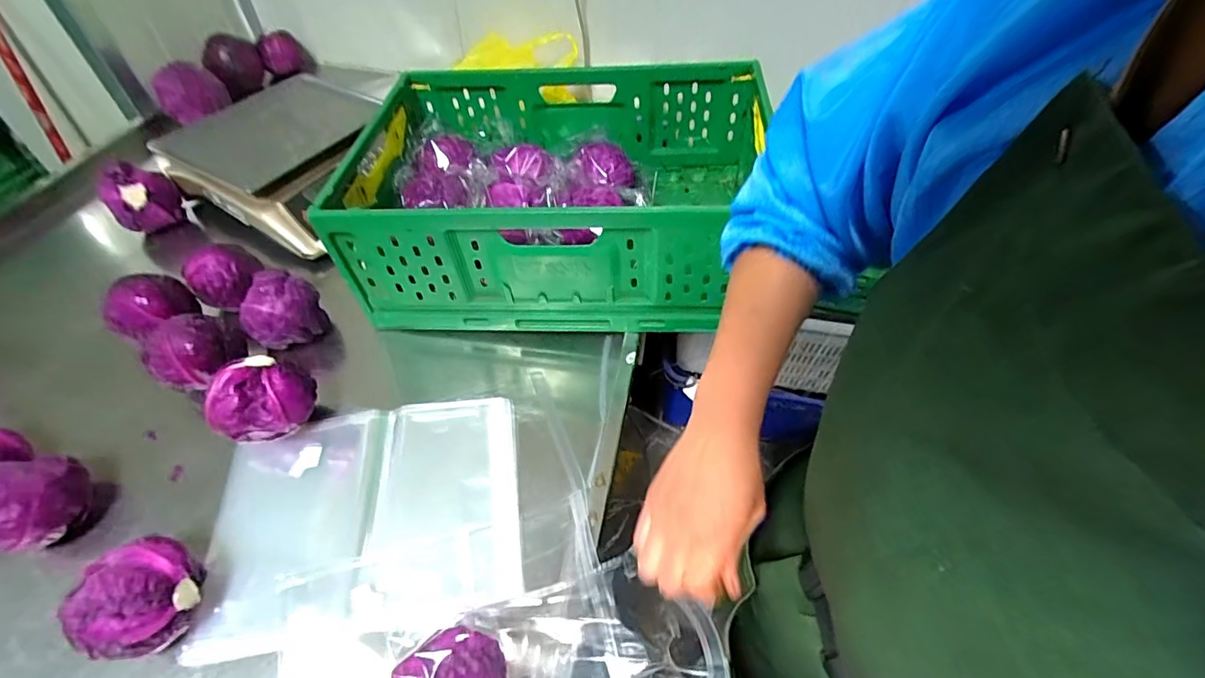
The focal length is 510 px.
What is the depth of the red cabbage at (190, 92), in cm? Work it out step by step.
Edges: (159, 107), (218, 78)
Physical size ≈ 12.6 cm
Size in the image = √((218 − 159)² + (107 − 78)²) = 66 px
Distance from the camera = focal length × physical size / size in the image = 510 × 12.6 / 66 = 97.4 cm
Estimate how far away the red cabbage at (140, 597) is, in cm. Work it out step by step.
Edges: (61, 603), (200, 602)
Physical size ≈ 13.5 cm
Size in the image = √((200 − 61)² + (603 − 602)²) = 139 px
Distance from the camera = focal length × physical size / size in the image = 510 × 13.5 / 139 = 49.5 cm
